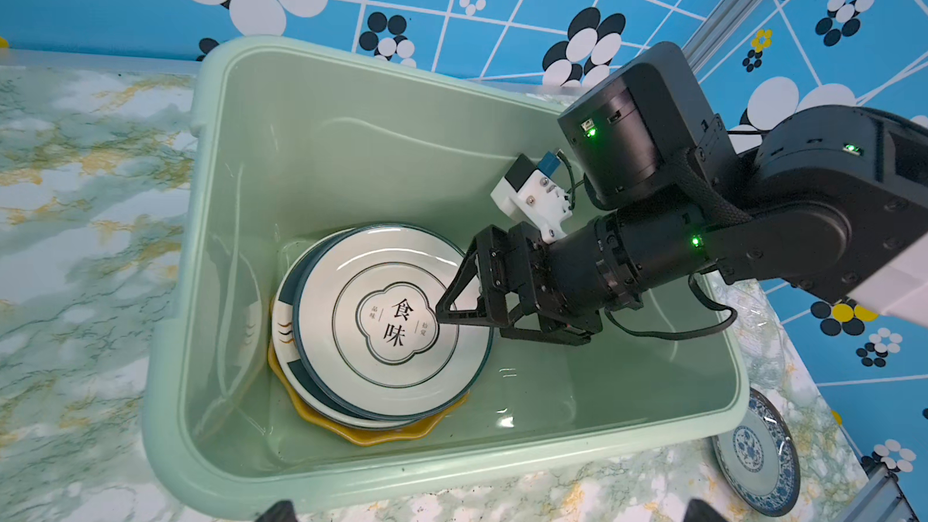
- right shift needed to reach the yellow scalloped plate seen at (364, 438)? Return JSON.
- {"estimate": false}
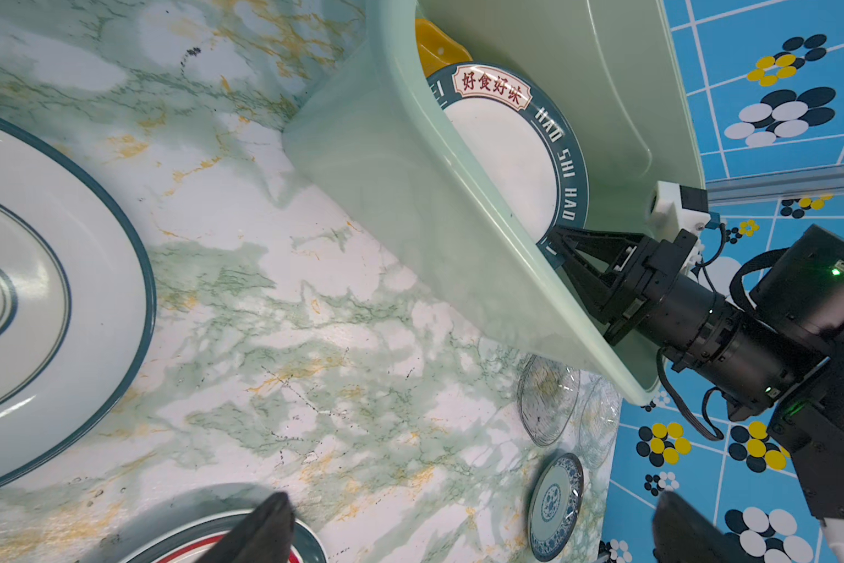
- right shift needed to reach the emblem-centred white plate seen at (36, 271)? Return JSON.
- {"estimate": false}
